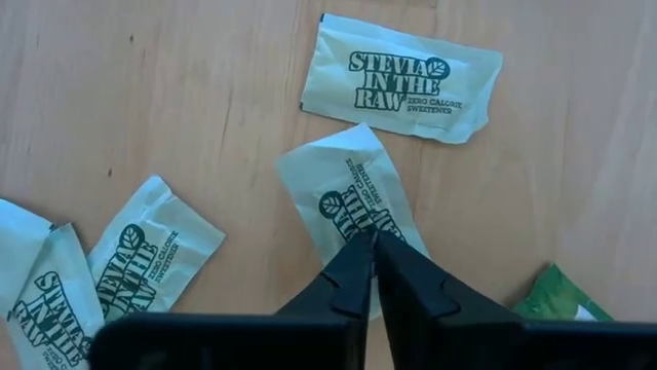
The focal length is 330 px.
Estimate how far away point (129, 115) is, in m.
0.111
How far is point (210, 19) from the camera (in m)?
0.111
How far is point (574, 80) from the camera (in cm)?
10.9
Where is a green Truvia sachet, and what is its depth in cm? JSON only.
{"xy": [554, 299], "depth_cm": 10.6}
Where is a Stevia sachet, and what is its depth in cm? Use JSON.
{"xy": [406, 80], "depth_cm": 10.9}
